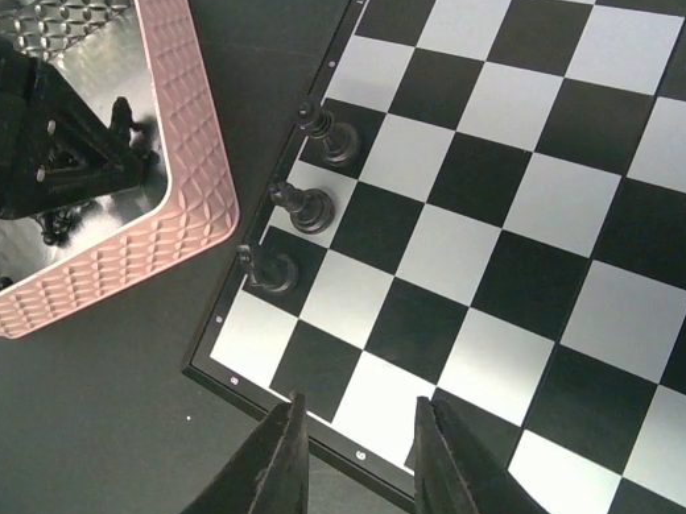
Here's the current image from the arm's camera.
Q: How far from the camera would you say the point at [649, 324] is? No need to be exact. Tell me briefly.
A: 17 cm from the camera.
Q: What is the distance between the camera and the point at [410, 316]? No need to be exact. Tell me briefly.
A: That's 20 cm.
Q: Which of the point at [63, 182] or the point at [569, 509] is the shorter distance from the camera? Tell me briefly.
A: The point at [569, 509], it seems.
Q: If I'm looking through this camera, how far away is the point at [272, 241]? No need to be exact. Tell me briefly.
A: The depth is 23 cm.
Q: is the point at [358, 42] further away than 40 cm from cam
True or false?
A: False
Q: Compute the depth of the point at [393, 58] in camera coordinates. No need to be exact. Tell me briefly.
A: The point at [393, 58] sits about 22 cm away.
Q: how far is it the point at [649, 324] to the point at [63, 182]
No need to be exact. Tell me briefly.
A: The distance is about 24 cm.
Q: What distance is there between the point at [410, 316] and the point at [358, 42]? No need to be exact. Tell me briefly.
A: Approximately 13 cm.
